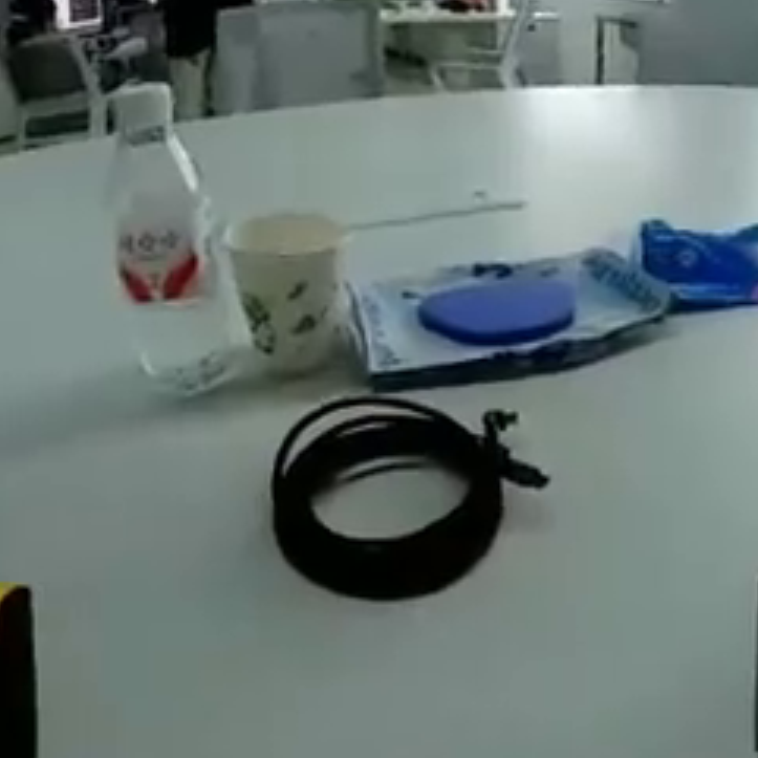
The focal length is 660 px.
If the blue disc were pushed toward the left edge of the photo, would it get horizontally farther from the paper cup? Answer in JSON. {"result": "no"}
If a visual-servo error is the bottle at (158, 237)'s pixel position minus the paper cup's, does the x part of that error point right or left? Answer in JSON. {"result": "left"}
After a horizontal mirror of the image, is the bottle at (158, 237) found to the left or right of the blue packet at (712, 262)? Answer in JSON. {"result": "right"}
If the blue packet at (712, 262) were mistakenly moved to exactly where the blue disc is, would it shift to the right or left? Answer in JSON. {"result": "left"}
